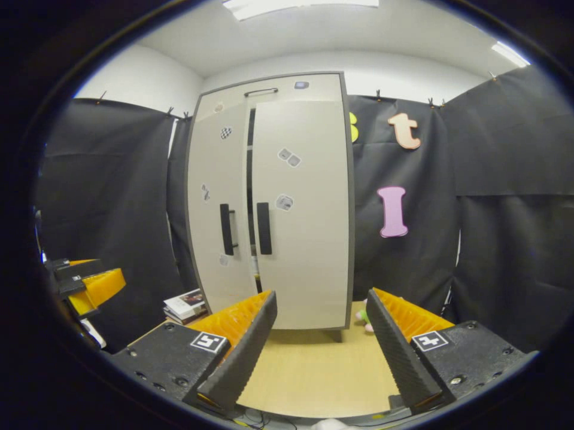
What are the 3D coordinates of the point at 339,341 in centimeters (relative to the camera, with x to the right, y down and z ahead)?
(16.6, 52.2, 53.0)

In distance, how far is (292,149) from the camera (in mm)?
466

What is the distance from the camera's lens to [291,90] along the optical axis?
483 millimetres

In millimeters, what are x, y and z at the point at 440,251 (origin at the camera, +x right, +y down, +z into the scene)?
(901, 247, 845)

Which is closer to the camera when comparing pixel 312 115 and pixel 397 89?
pixel 312 115

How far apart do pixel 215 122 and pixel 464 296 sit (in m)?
1.584

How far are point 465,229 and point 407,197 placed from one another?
0.436 metres

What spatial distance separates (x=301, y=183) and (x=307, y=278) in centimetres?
28.8

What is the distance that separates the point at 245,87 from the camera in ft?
1.665

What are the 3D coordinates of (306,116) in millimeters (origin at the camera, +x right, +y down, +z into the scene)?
(42, -304, 457)

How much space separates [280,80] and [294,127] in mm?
247

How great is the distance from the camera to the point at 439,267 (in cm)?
85.2

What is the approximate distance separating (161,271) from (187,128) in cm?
111.9

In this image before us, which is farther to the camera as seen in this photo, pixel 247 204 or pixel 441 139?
pixel 441 139

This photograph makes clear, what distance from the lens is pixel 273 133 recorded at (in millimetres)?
466

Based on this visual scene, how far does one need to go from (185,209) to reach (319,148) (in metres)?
0.459

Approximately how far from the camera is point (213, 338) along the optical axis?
0.231 ft

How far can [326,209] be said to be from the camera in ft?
1.555

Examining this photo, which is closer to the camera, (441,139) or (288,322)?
(288,322)

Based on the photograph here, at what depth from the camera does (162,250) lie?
3.449 feet

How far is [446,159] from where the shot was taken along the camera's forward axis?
0.792 metres
